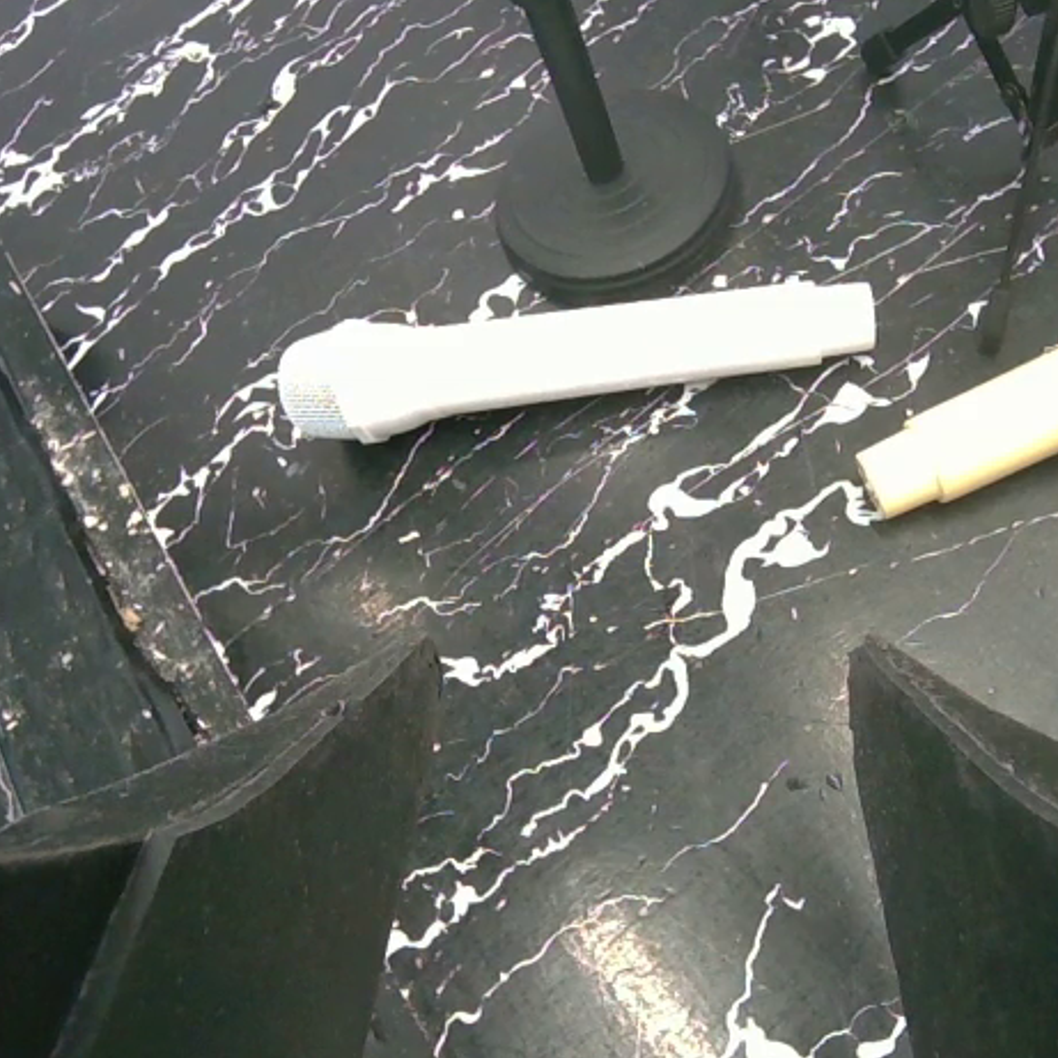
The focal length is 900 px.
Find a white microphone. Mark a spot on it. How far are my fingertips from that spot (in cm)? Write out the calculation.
Where the fingertips would meet: pixel (639, 659), depth: about 14.9 cm
White microphone: pixel (363, 382), depth: about 34.6 cm
Forward = object depth - fingertip depth = 34.6 - 14.9 = 19.7 cm
Right of the fingertips: about -10.8 cm
Down from the fingertips: about -8.0 cm
Total distance = sqrt(forward^2 + right^2 + down^2) = sqrt(19.7^2 + (-10.8)^2 + (-8.0)^2) = 23.8 cm
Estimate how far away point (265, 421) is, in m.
0.403
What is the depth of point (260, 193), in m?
0.461
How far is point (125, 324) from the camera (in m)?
0.446
